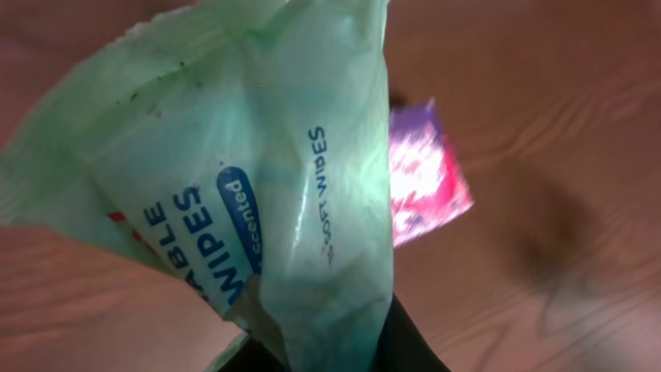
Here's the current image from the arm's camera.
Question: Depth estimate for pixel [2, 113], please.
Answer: About 26.6 centimeters.

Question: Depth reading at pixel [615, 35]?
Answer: About 58.7 centimeters.

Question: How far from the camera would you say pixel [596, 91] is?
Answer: About 53.9 centimeters.

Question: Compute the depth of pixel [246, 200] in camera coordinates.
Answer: About 7.9 centimeters.

